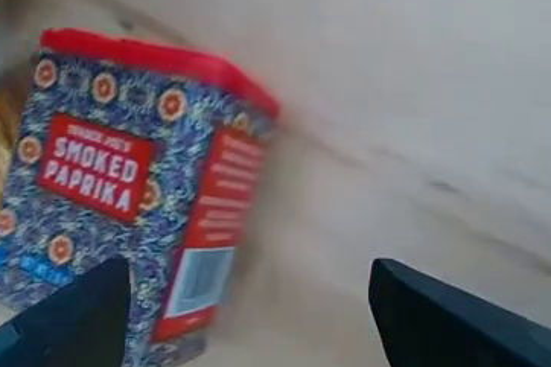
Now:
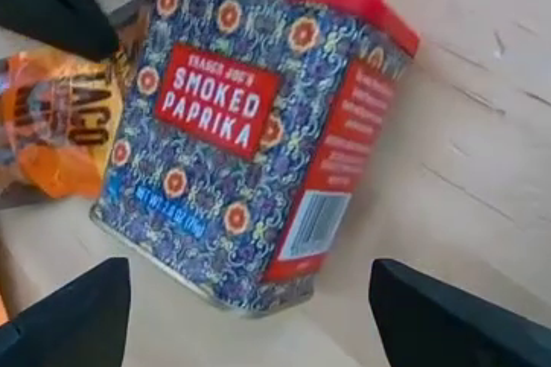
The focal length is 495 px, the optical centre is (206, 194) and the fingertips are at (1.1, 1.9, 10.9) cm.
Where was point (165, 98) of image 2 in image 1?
[47, 167]
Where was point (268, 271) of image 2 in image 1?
[156, 330]
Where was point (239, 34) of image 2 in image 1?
[114, 104]
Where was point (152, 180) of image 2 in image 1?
[37, 249]
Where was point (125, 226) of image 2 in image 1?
[11, 297]
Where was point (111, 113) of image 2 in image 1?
out of view
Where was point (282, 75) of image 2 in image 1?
[155, 142]
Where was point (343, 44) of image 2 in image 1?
[207, 113]
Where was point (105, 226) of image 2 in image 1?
out of view
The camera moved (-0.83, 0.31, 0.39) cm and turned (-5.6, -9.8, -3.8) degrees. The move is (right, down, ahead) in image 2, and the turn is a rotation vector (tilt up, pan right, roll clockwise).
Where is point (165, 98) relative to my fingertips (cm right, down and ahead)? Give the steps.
Same point in image 1: (47, 167)
Lens distortion: small
With the camera's turn undone = (47, 167) rotated by (5.6, 9.8, 3.8) degrees = (139, 112)
Disparity in x = 139 - 165 = -26 px
Pixels from centre = 139 - 206 = -67 px
Depth = (focal length * move right - pixels from centre * move ahead) / disparity = (495 * (-0.83) - (-67) * 0.39) / (-26) = (-410.85 - (-26.13)) / (-26) = -384.72 / (-26) = 14.8 cm
Right of the camera = (x - centre x) * depth / focal length = (165 - 206) * 14.8 / 495 = -1.2 cm
Down from the camera = (y - centre y) * depth / focal length = (98 - 194) * 14.8 / 495 = -2.9 cm
Offset = (right, down, depth) - fingertips = (-1.2, -2.9, 14.8) - (1.1, 1.9, 10.9) = (-2.3, -4.8, 3.9) cm
Would the fingertips close on that exact spot? no
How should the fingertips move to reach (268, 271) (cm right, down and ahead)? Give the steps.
Same point in image 1: (156, 330)
Lens distortion: small
With the camera's turn undone = (156, 330) rotated by (5.6, 9.8, 3.8) degrees = (234, 278)
Disparity in x = 234 - 268 = -34 px
Pixels from centre = 234 - 206 = 28 px
Depth = (focal length * move right - pixels from centre * move ahead) / disparity = (495 * (-0.83) - 28 * 0.39) / (-34) = (-410.85 - 10.92) / (-34) = -421.77 / (-34) = 12.4 cm
Right of the camera = (x - centre x) * depth / focal length = (268 - 206) * 12.4 / 495 = 1.6 cm
Down from the camera = (y - centre y) * depth / focal length = (271 - 194) * 12.4 / 495 = 1.9 cm
Offset = (right, down, depth) - fingertips = (1.6, 1.9, 12.4) - (1.1, 1.9, 10.9) = (0.5, 0.0, 1.5) cm
Would the fingertips close on that exact spot? maybe
